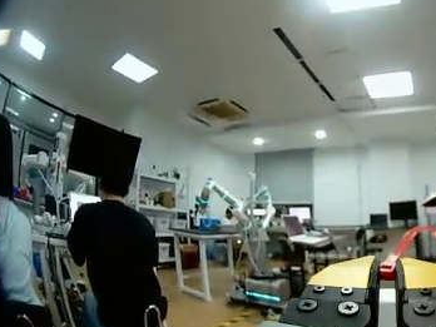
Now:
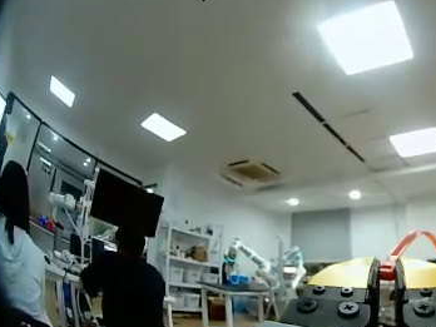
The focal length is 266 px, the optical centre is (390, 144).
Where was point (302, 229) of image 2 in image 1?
[265, 169]
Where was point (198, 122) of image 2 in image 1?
[171, 60]
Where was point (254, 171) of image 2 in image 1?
[223, 109]
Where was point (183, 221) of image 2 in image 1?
[151, 166]
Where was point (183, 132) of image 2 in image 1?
[155, 71]
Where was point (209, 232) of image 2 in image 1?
[176, 176]
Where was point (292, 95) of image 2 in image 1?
[273, 31]
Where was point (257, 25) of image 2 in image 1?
out of view
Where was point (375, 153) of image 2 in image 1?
[346, 93]
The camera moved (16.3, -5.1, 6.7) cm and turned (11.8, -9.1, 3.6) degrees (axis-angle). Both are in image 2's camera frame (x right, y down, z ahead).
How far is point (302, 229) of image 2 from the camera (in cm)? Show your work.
Match in image 1: (265, 169)
Lens distortion: too large to triangulate
Depth by eye ≈ 563.6 cm
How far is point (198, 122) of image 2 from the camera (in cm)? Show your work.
Match in image 1: (171, 60)
Lens distortion: too large to triangulate
Depth by eye ≈ 260.3 cm
